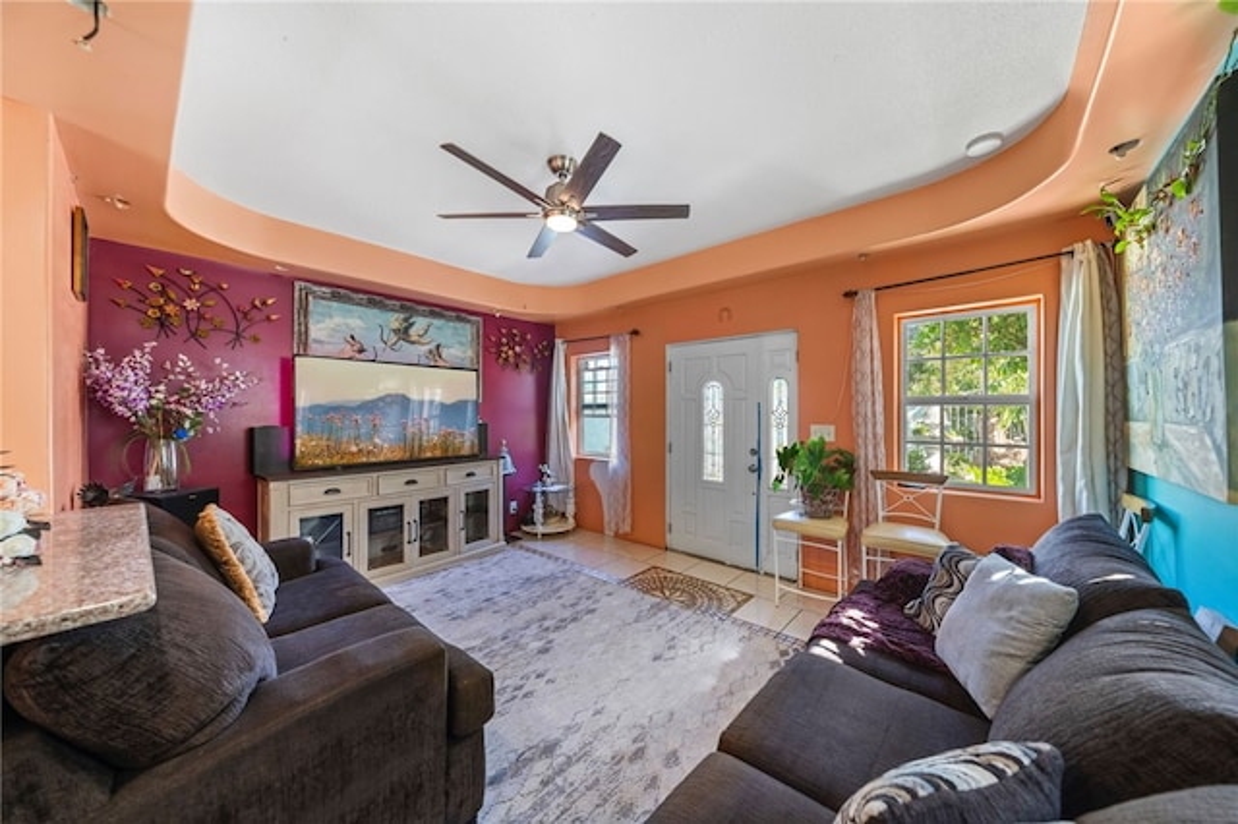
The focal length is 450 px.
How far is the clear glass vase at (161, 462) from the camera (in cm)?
285.0
